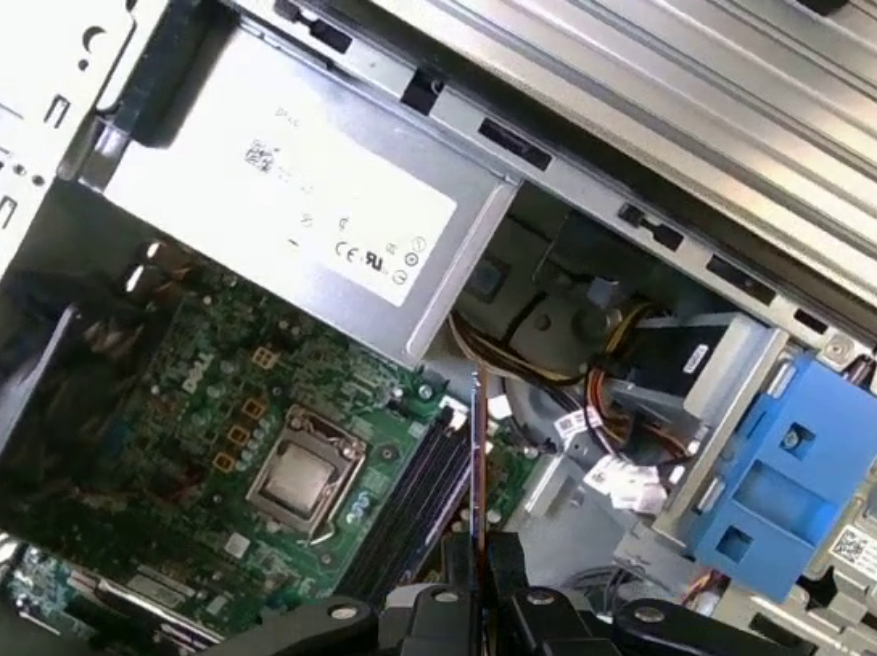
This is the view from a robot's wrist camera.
If the wrist rolled 180 degrees so the camera is upside down, would the blue drive bracket show up to the right or left of the processor socket? Return JSON.
Answer:
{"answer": "left"}
If this scene were split into depth-ordered layers for compositing, would the layer for the blue drive bracket sit above the layer for the processor socket? Return JSON.
Answer:
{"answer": "yes"}
Is the sign of range_to(the processor socket) minus range_to(the blue drive bracket) negative or positive? Return JSON.
Answer:
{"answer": "positive"}
Would cropping away the left half of the photo leave the processor socket in it? Return JSON.
Answer:
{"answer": "no"}
